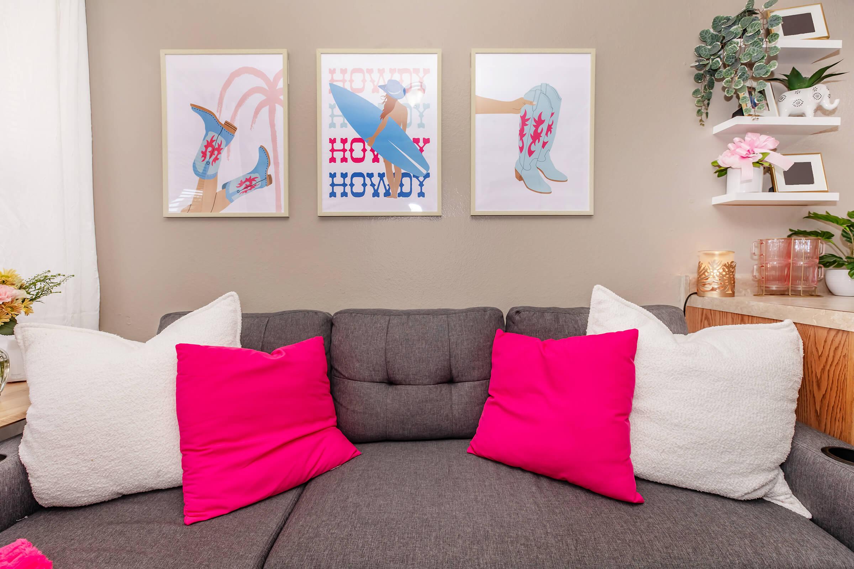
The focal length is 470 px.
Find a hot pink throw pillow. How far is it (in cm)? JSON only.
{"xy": [254, 425], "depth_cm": 122.5}
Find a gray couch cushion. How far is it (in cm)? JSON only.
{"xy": [575, 320], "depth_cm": 150.6}
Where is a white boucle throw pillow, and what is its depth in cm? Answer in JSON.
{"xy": [710, 402], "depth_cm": 120.7}
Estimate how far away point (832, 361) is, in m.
1.277
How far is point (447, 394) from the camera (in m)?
1.477
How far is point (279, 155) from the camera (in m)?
1.750
